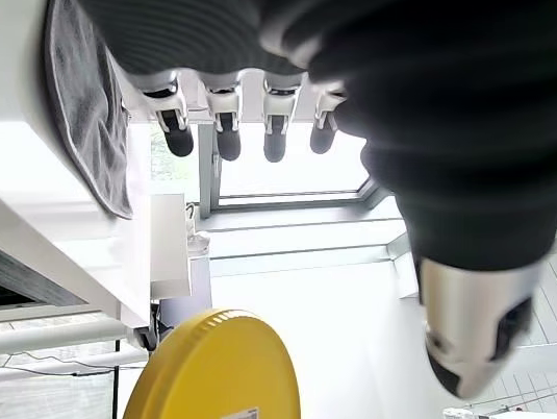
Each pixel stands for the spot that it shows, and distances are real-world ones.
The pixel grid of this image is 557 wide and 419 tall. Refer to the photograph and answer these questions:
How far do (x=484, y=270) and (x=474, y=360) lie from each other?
33 mm

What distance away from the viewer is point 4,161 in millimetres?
197

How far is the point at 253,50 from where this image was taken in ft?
0.274

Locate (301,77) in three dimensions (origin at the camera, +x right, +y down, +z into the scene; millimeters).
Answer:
(9, -52, 128)

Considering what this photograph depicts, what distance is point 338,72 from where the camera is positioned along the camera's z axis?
66 millimetres

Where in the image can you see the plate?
(214,389)

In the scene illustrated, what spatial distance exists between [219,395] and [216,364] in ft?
0.103

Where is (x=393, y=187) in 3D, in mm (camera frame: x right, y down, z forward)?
(27, -5, 78)

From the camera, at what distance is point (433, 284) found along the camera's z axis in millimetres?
85

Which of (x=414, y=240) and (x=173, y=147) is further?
(x=173, y=147)

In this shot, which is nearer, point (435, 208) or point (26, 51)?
point (435, 208)

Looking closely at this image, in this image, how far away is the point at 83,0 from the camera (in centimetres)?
7.2

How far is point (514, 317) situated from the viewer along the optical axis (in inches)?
3.47

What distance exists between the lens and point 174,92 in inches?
4.24

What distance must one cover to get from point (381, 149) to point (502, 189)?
2.5cm

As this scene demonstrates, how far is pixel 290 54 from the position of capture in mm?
71

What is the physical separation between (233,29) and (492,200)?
69mm

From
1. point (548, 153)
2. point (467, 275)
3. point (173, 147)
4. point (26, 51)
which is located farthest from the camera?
point (26, 51)
